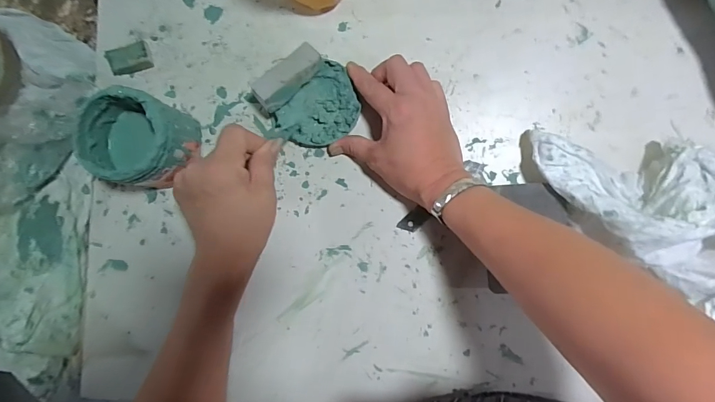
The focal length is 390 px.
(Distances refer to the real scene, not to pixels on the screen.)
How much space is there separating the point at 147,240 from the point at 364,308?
0.234m

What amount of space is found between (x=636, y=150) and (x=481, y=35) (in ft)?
0.595

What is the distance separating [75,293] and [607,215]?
0.515 meters

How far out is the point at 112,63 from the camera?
0.402 m

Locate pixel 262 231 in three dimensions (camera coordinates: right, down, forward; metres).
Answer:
(-0.078, 0.025, 0.321)

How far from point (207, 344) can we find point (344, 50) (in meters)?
0.295

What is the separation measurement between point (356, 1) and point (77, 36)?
0.316 metres

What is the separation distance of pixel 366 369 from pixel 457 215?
0.632ft

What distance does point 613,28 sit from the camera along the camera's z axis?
1.207ft

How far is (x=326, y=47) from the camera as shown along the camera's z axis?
15.43 inches

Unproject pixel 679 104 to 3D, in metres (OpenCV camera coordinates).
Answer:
(0.302, -0.090, 0.367)

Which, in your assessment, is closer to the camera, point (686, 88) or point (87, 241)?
point (686, 88)

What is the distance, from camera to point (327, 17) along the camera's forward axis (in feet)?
1.286

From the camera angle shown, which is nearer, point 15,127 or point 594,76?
point 594,76

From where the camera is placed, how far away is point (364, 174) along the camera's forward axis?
0.392 meters

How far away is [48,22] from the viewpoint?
443mm

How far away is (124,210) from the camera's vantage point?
40.9 centimetres

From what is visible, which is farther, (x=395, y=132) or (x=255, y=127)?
(x=255, y=127)

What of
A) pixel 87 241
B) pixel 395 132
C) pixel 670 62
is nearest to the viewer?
pixel 395 132

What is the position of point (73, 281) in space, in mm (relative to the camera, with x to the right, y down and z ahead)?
(-299, 84, 412)

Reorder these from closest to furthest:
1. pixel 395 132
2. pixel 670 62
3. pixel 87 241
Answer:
pixel 395 132 < pixel 670 62 < pixel 87 241

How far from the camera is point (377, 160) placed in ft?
1.162

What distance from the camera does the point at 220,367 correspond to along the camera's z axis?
0.329 metres
